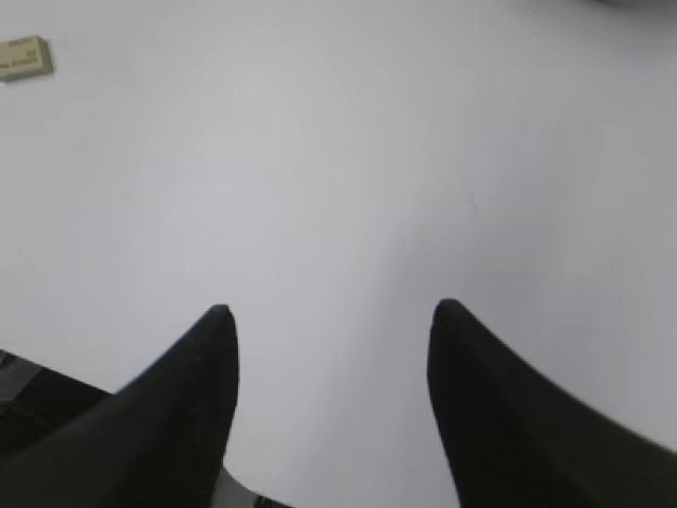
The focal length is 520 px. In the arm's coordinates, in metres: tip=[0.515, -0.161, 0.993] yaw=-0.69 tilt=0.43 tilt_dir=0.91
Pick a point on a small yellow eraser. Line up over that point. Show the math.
Small yellow eraser: at (24, 57)
Spot straight below the gripper: (335, 274)
Gap right in the picture ≈ -0.187 m
Gap up in the picture ≈ 0.134 m
Picture right, in the arm's axes = (cos(yaw), sin(yaw)) = (cos(-0.69), sin(-0.69)) = (0.771, -0.637)
Picture up, in the arm's axes = (-sin(yaw), cos(yaw)) = (0.637, 0.771)
Move = gap right × picture right + gap up × picture up = -0.187 × (0.771, -0.637) + 0.134 × (0.637, 0.771) = (-0.059, 0.222) m
New position = tip + move = (0.515, -0.161) + (-0.059, 0.222) = (0.456, 0.061) m
Distance to move = √((-0.059)² + 0.222²) = 0.230 m
Lined up before moving (within 0.02 m)? 0.230 ≥ 0.02, so no
